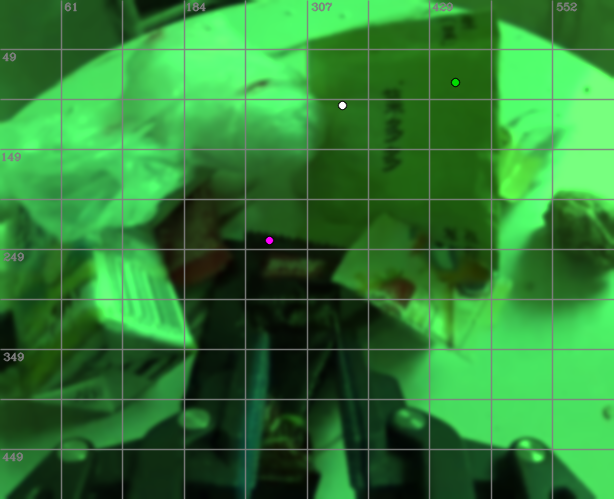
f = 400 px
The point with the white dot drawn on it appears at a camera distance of 6 in.
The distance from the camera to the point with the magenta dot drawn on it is 6 in.
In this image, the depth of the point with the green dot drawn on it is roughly 5 in.
